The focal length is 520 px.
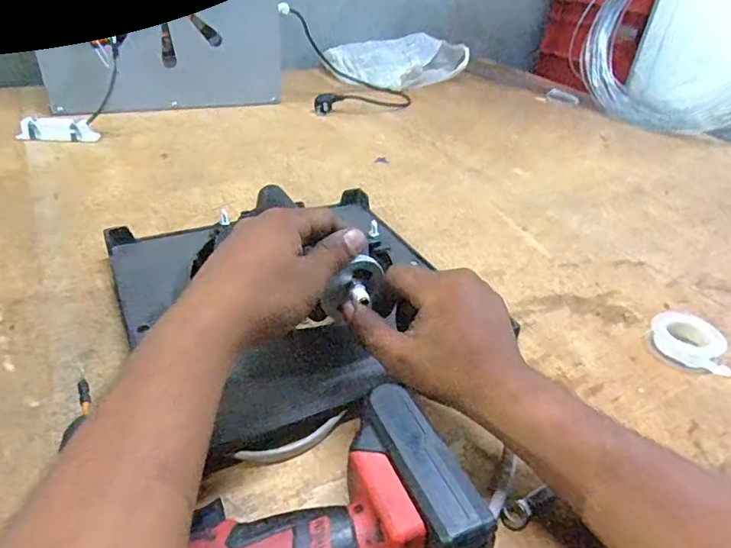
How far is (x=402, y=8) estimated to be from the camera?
1440 millimetres

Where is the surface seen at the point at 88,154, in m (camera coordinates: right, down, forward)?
(-0.407, -0.175, 0.762)

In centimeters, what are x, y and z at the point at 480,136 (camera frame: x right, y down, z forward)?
(21.3, -25.5, 96.0)

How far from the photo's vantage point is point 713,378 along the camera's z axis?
1.501 ft

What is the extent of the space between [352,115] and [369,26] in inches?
22.06

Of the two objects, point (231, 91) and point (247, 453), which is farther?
point (231, 91)

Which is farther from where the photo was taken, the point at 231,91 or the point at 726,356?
the point at 231,91

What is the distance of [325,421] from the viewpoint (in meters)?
0.382

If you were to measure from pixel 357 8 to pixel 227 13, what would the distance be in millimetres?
600

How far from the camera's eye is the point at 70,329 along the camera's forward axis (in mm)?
453

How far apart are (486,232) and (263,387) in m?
0.385

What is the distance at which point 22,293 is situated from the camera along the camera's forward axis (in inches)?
19.15

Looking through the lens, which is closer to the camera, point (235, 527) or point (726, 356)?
point (235, 527)

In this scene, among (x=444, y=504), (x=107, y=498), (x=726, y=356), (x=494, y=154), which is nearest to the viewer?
(x=107, y=498)

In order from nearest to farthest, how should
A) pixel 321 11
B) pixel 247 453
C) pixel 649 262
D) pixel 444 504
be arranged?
pixel 444 504 < pixel 247 453 < pixel 649 262 < pixel 321 11

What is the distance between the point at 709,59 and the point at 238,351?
4.257 feet

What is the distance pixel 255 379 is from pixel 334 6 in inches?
52.64

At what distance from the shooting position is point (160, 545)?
0.678 ft

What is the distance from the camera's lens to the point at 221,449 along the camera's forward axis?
0.352 m

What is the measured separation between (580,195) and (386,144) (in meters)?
0.326

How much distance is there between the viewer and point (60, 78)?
873mm

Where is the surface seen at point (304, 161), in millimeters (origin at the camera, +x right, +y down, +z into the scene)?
(-95, -175, 808)

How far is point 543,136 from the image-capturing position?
0.999 meters
